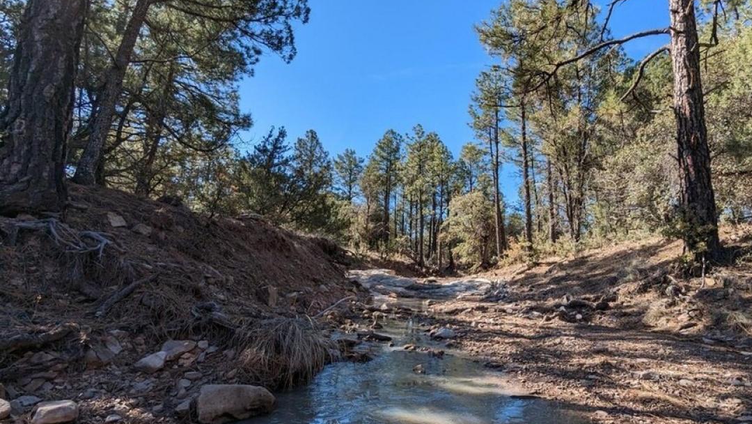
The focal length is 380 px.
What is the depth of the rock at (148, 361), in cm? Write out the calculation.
Edges: (134, 366), (166, 355)
Physical size ≈ 19.5 cm
Apparent size = √((166 - 134)² + (366 - 355)²) = 34 px
Depth = focal length · physical size / apparent size = 380 · 19.5 / 34 = 217.9 cm
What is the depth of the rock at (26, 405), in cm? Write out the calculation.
Edges: (11, 406), (42, 400)
Physical size ≈ 13.4 cm
Apparent size = √((42 - 11)² + (406 - 400)²) = 32 px
Depth = focal length · physical size / apparent size = 380 · 13.4 / 32 = 159.1 cm
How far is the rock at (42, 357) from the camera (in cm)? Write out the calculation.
Edges: (30, 358), (56, 356)
Physical size ≈ 12.6 cm
Apparent size = √((56 - 30)² + (358 - 356)²) = 26 px
Depth = focal length · physical size / apparent size = 380 · 12.6 / 26 = 184.2 cm
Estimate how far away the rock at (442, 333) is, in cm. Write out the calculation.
Edges: (430, 334), (455, 333)
Physical size ≈ 28.2 cm
Apparent size = √((455 - 430)² + (334 - 333)²) = 25 px
Depth = focal length · physical size / apparent size = 380 · 28.2 / 25 = 428.6 cm
